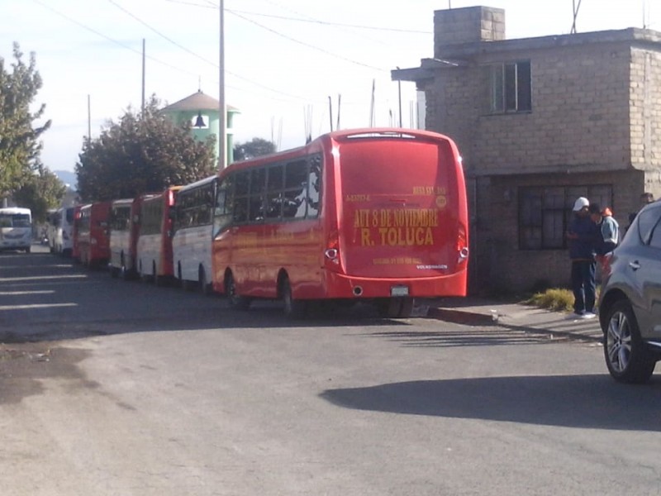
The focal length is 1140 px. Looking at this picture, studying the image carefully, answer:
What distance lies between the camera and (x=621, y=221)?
23.2 metres

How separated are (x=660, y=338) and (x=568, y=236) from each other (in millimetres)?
7736

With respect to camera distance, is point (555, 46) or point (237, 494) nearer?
point (237, 494)

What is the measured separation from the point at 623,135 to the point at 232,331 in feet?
31.7

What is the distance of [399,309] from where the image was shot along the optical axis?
64.2 feet

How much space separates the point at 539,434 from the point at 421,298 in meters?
10.5

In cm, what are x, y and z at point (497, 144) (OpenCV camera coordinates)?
(354, -220, 2423)

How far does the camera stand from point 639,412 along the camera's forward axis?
31.9ft

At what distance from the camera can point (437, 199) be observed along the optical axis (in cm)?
1834

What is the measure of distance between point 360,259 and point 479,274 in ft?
24.5

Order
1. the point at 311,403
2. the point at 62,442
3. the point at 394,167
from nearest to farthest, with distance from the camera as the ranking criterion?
the point at 62,442 < the point at 311,403 < the point at 394,167

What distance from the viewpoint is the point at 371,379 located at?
12.0 meters

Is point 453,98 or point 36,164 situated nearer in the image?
point 453,98

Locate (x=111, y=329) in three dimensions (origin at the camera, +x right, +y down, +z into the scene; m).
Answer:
(-3.52, 1.31, 18.42)

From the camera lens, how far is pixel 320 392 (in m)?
11.2

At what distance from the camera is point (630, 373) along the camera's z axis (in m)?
11.1

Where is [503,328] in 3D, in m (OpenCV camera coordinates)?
(2.72, 1.27, 17.98)

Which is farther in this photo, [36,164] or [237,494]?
[36,164]

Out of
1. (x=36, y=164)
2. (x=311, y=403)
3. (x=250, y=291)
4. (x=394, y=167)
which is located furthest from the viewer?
(x=36, y=164)

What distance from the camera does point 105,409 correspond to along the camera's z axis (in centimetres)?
1048

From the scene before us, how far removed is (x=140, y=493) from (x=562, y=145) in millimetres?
17740

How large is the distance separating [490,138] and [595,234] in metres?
6.63

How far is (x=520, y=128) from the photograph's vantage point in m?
24.0
